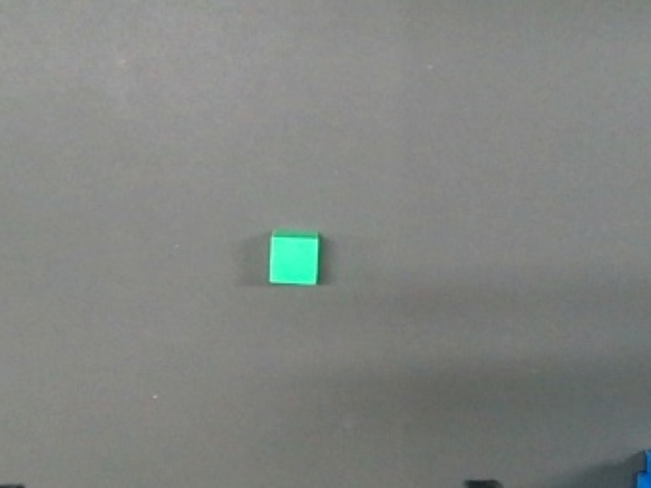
the surface at <487, 213> depth (from camera): 58 centimeters
the green cube at <293, 261> z distance from camera: 56 centimeters
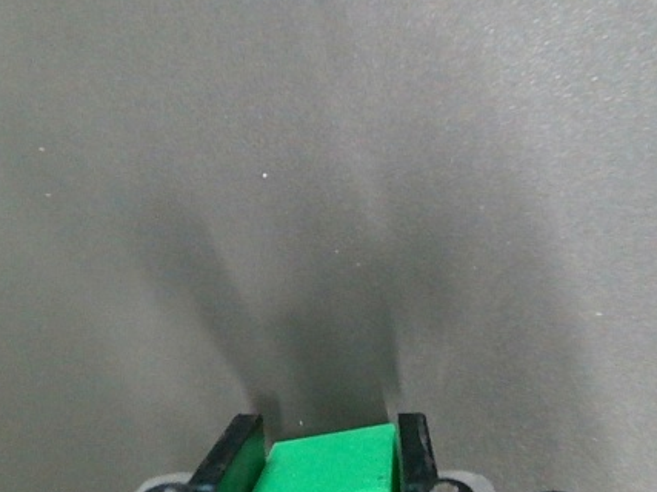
the surface at <508, 216> depth (from camera): 16 centimeters
the surface at <193, 446> z distance from camera: 18 centimeters
